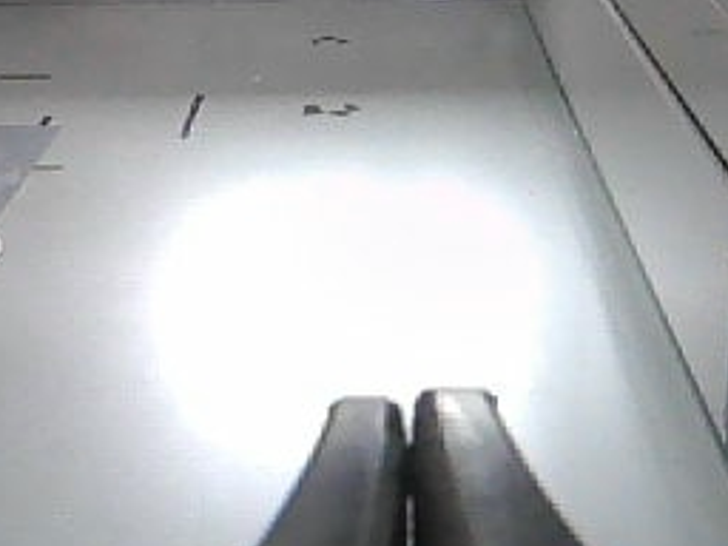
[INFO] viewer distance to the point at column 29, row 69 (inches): 133
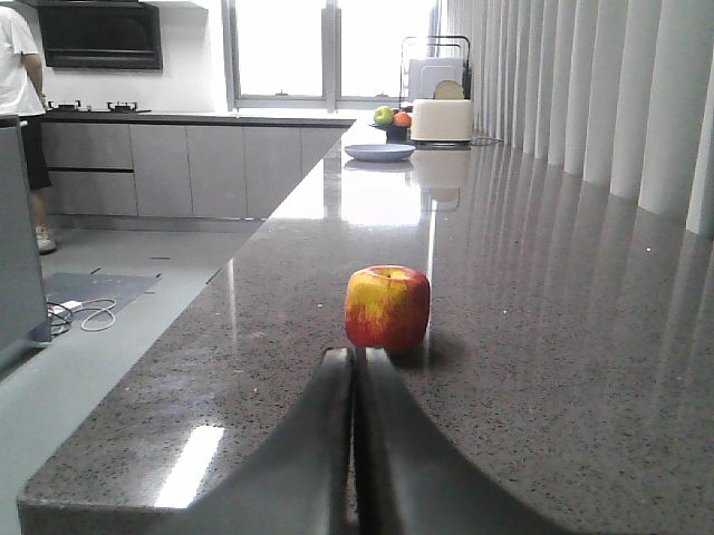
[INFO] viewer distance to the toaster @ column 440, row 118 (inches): 82
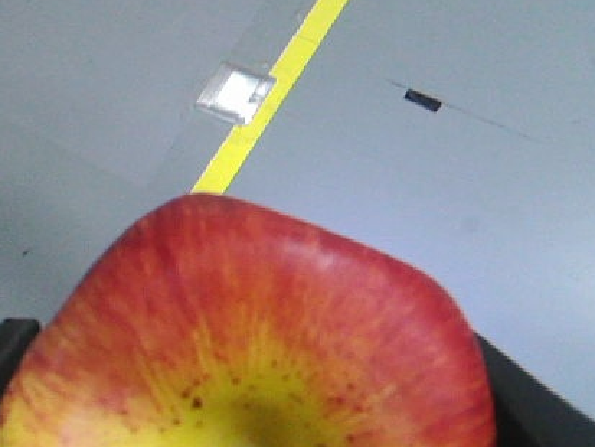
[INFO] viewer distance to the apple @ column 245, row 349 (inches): 4
